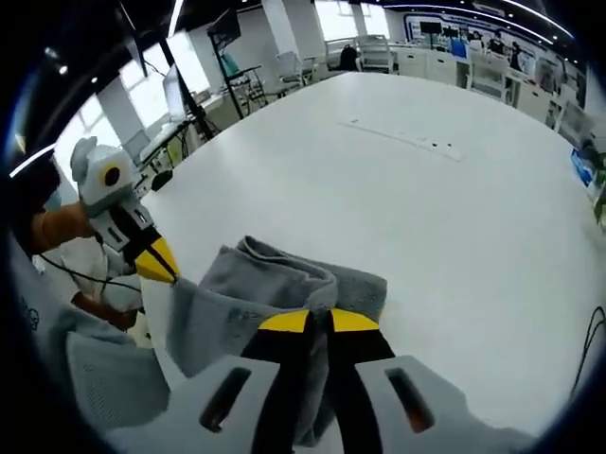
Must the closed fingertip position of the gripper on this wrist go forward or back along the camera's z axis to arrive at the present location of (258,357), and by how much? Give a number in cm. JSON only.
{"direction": "back", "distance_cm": 6.7}

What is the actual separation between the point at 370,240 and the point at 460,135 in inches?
13.10

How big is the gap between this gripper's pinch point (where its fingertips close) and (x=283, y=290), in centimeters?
5.6

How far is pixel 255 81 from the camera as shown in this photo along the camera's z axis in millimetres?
1891

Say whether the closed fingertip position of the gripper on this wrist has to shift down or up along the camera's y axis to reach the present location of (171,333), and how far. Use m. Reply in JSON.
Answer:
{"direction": "down", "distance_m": 0.074}

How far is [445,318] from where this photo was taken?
146mm

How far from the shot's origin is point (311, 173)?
1.093ft

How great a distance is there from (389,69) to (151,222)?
285.7 cm

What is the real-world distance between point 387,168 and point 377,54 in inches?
107.40

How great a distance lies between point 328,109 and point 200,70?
455.2 centimetres

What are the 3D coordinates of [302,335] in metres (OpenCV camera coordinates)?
(-0.005, 0.052, 0.079)

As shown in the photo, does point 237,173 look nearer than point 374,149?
No

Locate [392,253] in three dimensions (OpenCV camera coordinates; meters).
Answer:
(0.088, 0.038, 0.207)

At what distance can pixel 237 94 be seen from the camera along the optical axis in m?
1.848

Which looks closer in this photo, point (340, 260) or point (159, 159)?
point (340, 260)

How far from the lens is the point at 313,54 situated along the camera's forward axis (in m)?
3.176

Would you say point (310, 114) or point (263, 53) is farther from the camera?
point (263, 53)

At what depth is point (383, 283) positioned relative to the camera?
16.9 centimetres

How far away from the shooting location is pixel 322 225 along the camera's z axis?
0.257 m

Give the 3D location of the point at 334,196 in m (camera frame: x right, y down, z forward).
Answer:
(0.031, -0.034, 0.285)

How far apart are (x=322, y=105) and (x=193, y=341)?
0.652 m

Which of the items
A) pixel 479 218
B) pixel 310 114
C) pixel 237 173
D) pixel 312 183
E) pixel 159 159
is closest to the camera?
pixel 479 218

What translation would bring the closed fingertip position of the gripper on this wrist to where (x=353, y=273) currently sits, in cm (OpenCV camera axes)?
(2.6, -0.5, 5.0)

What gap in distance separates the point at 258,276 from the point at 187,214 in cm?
27.9

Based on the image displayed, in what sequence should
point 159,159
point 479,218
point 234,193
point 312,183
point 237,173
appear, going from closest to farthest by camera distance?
1. point 479,218
2. point 312,183
3. point 234,193
4. point 237,173
5. point 159,159

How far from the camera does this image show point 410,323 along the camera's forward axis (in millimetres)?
155

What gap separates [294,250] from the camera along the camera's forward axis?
244mm
